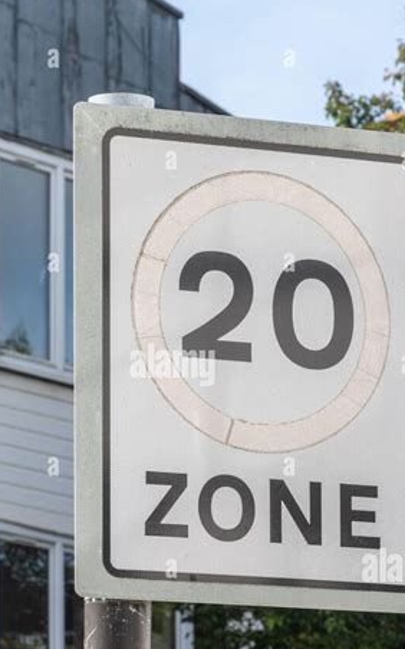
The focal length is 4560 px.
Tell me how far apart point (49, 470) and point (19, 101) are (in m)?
3.55

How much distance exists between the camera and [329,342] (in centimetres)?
786

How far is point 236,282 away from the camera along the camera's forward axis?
780 centimetres

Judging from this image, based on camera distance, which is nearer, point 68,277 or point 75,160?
point 75,160

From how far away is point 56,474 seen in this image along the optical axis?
43193mm

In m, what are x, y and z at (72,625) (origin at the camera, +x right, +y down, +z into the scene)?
(-1.23, 2.85, 43.17)

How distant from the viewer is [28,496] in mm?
42469

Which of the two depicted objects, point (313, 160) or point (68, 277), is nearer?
point (313, 160)

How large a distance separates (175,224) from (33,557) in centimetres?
3476

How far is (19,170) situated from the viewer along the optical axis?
4349cm

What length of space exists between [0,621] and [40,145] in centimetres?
495

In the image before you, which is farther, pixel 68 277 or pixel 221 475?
pixel 68 277

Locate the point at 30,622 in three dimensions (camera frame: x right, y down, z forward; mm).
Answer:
(-1585, 2751, 42012)

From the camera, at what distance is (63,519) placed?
4303 centimetres

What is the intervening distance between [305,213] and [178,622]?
125ft

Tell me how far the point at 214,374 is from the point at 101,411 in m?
0.20

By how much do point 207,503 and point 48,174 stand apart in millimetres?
36427

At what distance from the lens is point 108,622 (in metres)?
8.01

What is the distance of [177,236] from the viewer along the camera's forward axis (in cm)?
782

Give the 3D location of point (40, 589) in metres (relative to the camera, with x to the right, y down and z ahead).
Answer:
(-1.51, 2.47, 42.39)

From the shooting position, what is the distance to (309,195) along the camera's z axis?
801cm
